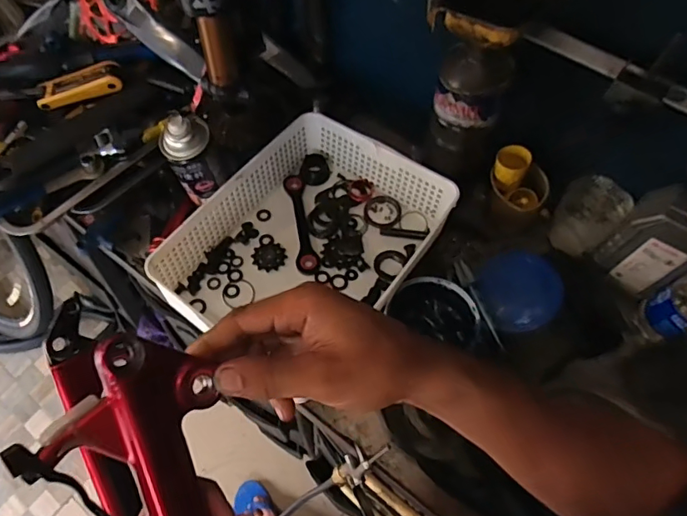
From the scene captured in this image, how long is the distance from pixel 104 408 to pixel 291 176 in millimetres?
531

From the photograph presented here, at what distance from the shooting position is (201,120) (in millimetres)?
614

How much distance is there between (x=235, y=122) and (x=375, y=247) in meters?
0.249

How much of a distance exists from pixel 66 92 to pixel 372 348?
657 mm

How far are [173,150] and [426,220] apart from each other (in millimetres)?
342

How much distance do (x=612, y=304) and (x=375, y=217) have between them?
305mm

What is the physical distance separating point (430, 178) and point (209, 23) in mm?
335

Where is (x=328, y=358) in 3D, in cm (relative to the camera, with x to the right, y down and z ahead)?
(-1.0, 5.7, 28.8)

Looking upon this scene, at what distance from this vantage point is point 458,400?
32.1 cm

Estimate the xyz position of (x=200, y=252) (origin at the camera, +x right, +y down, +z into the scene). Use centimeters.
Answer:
(-19.1, -0.7, 65.1)

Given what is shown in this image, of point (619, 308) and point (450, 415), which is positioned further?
point (619, 308)

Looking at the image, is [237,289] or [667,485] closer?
[667,485]

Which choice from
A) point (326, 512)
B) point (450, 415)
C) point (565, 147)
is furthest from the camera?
point (326, 512)

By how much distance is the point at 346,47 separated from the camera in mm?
746

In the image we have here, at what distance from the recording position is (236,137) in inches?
26.65

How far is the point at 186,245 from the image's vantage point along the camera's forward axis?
0.623 meters

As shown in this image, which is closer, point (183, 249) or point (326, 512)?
point (183, 249)

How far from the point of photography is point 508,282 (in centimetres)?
65.6

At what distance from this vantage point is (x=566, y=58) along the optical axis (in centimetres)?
54.2

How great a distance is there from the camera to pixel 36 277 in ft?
4.080

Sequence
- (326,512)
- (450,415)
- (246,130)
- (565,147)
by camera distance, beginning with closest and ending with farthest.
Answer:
(450,415) < (565,147) < (246,130) < (326,512)

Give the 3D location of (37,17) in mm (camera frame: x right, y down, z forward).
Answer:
(-509, -397, 804)

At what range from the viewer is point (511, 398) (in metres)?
0.329
